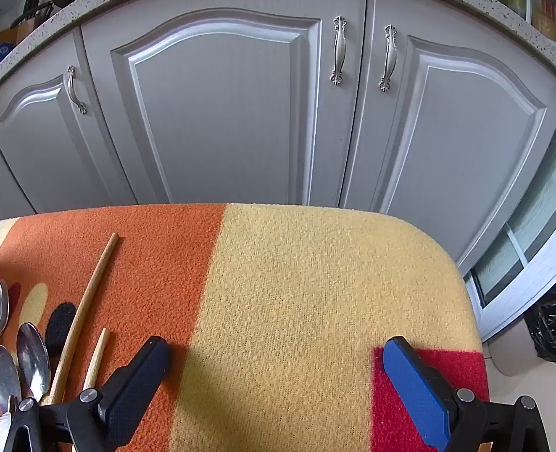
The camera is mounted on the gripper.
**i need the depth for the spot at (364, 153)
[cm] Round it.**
It's 42 cm away.

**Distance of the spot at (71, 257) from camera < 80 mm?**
No.

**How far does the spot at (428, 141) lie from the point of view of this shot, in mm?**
378 mm.

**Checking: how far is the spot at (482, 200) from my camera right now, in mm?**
Estimated at 441 mm.

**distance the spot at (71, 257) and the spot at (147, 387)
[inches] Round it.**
5 in or so.

